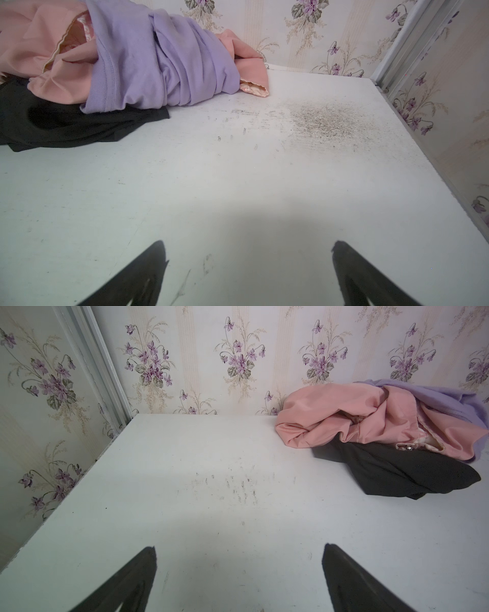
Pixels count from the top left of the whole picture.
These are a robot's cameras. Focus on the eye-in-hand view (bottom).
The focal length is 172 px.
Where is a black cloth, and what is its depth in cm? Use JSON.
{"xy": [396, 473], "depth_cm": 27.9}
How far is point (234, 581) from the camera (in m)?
0.193
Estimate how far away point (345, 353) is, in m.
0.441
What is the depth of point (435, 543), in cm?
22.9
